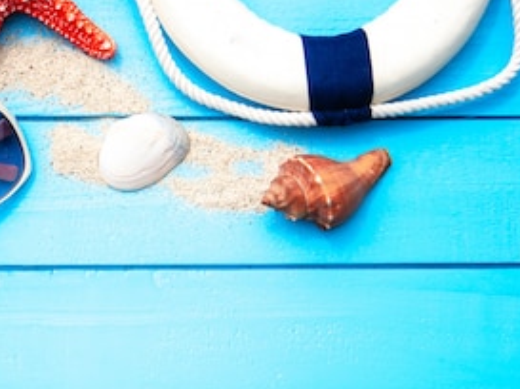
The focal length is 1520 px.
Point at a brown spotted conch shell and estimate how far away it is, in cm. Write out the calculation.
Location: (324, 187)
Edge pixels: (261, 203), (389, 164)
Size in pixels = √((389 - 261)² + (203 - 164)²) = 134 px
Actual size ≈ 7.4 cm
Distance from the camera = focal length · actual size / size in pixels = 1520 · 7.4 / 134 = 83.9 cm
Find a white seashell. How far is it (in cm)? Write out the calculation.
Location: (141, 149)
Edge pixels: (100, 172), (183, 128)
Size in pixels = √((183 - 100)² + (172 - 128)²) = 94 px
Actual size ≈ 5.3 cm
Distance from the camera = focal length · actual size / size in pixels = 1520 · 5.3 / 94 = 85.7 cm
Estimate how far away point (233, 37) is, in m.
0.845
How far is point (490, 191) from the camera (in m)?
0.874
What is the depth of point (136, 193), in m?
0.872
